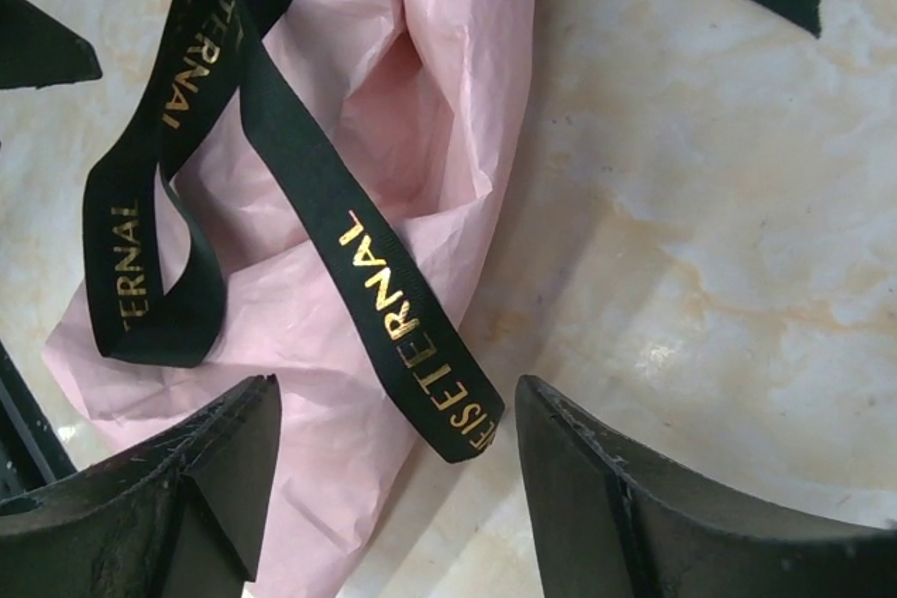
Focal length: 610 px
<question>What's the lateral misalignment of the black gold-lettered ribbon at x=157, y=326 relative to the jaws (m)?</question>
<answer>left by 0.077 m</answer>
<question>The pink paper at x=398, y=41 closer than 0.05 m to the fingertips? Reply YES or NO.</question>
<answer>NO</answer>
<question>Checking: how far is the black gold-lettered ribbon at x=157, y=326 from my camera right now (m)?</question>
<answer>roughly 0.196 m</answer>
